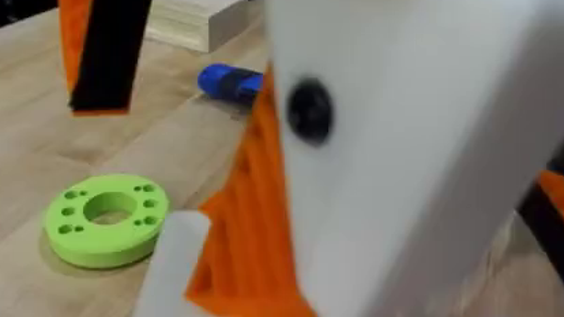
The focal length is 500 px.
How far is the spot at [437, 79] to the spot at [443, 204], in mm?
17
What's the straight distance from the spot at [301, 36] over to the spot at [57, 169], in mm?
411
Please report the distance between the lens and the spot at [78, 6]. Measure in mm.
180
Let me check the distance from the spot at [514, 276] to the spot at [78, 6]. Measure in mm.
355
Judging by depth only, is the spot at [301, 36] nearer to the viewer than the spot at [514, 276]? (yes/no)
yes
